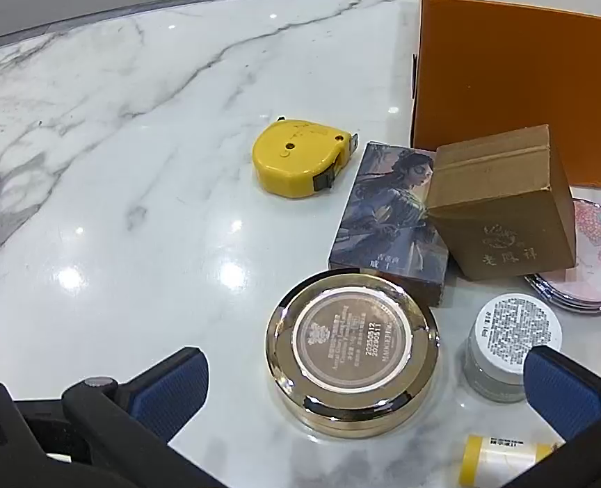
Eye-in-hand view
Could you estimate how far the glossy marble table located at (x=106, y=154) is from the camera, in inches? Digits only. 13.8
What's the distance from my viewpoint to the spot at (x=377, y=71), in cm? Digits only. 37.5
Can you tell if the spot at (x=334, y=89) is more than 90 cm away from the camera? No.
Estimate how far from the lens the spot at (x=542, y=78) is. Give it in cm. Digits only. 23.5
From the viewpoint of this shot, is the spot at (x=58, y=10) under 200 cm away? Yes.
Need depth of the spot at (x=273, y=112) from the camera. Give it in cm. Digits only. 35.7
